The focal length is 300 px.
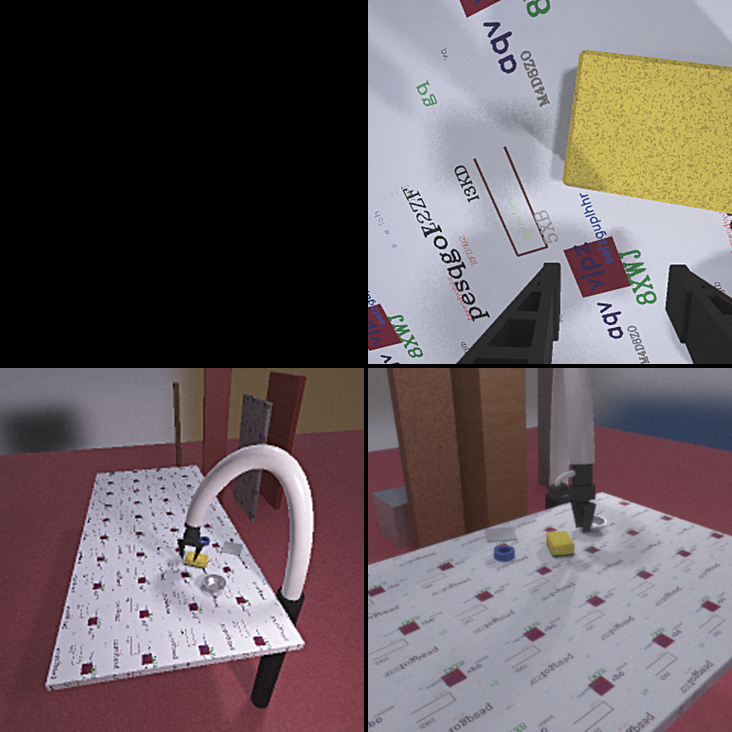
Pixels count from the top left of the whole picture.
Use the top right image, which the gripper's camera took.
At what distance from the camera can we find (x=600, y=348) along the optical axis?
187mm

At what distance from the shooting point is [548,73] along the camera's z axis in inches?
6.02

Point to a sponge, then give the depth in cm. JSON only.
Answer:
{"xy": [682, 131], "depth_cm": 11.5}

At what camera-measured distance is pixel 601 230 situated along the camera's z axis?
168 millimetres

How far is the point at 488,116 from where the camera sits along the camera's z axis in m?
0.17

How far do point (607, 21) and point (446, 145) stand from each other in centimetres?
10.7

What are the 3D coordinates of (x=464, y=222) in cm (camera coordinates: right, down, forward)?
(-5.1, 2.4, 18.4)

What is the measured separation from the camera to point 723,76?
108mm

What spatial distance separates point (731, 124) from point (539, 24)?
3.93 inches

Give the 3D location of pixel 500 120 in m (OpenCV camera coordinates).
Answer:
(-0.027, -0.033, 0.164)

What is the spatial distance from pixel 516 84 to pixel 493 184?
5.6 centimetres

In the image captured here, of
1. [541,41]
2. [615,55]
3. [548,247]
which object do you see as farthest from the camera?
[548,247]

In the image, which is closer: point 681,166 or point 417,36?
point 681,166

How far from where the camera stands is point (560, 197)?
168mm

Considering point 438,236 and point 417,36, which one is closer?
point 417,36

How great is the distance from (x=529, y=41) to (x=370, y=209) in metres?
0.14

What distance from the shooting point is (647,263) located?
16.7 cm

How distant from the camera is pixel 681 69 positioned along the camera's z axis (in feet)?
0.36
